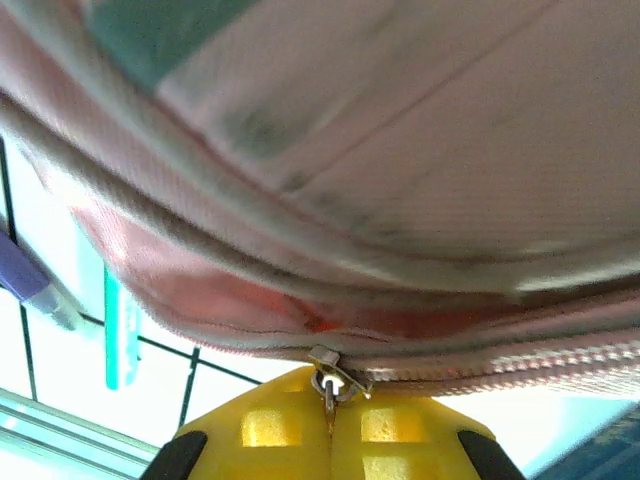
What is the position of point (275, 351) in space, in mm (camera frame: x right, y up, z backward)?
(-11, -28, -102)

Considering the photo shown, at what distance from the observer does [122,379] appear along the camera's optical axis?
0.21m

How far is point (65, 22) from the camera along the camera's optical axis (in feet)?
0.40

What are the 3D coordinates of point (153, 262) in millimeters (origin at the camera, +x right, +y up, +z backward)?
(-56, -6, -132)

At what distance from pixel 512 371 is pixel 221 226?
88 mm

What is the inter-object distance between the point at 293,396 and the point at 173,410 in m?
0.20

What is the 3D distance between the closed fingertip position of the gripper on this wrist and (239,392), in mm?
141

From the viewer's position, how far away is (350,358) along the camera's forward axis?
0.293 ft

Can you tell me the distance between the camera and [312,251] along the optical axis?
0.12 m

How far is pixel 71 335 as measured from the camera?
0.22 meters

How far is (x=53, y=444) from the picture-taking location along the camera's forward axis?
28.9 centimetres

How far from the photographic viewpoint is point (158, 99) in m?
0.12

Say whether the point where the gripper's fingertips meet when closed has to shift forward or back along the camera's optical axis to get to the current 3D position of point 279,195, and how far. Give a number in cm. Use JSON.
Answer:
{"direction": "forward", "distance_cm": 2.6}

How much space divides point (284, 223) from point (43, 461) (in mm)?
328

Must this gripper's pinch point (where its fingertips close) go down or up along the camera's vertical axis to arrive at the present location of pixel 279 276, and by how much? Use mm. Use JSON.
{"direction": "up", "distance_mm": 25}

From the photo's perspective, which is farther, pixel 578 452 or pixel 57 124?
pixel 578 452

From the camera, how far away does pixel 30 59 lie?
0.406 ft

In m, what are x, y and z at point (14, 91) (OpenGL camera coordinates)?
(-0.100, 0.050, -0.128)

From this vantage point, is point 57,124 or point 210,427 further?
point 57,124

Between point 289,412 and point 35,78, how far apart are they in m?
0.13

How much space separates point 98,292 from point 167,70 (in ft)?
0.42

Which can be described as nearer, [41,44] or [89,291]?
[41,44]

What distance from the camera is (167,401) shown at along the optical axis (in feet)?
0.77

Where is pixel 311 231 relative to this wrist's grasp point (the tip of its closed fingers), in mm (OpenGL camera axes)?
(-4, 38, -24)

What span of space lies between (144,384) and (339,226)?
0.591 ft

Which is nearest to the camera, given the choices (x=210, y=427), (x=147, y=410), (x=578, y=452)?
(x=210, y=427)

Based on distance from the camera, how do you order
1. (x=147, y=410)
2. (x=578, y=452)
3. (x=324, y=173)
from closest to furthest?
(x=324, y=173) → (x=578, y=452) → (x=147, y=410)
